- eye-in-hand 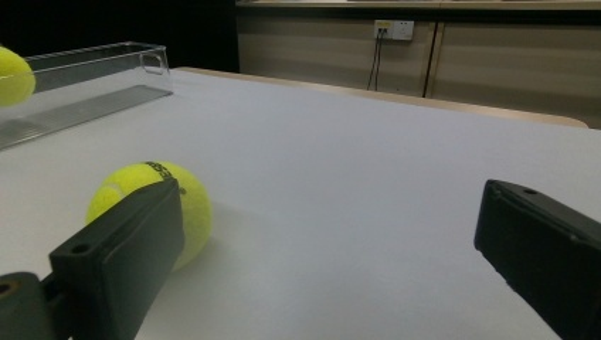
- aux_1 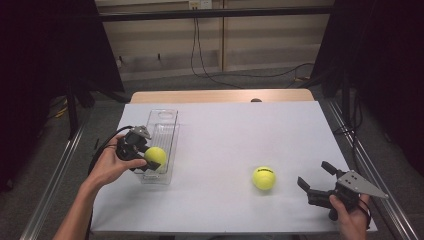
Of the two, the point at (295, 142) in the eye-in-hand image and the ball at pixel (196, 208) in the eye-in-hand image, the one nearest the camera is the ball at pixel (196, 208) in the eye-in-hand image.
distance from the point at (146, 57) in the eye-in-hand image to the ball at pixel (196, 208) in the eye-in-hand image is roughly 36.2 centimeters
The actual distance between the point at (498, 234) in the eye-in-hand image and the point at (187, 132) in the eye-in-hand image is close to 34.0 centimeters.
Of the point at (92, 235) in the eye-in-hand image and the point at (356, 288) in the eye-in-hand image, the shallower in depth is the point at (92, 235) in the eye-in-hand image.
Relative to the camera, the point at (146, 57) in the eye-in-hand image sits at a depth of 43.7 centimeters.
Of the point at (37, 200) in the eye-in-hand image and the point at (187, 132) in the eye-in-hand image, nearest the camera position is the point at (37, 200) in the eye-in-hand image.
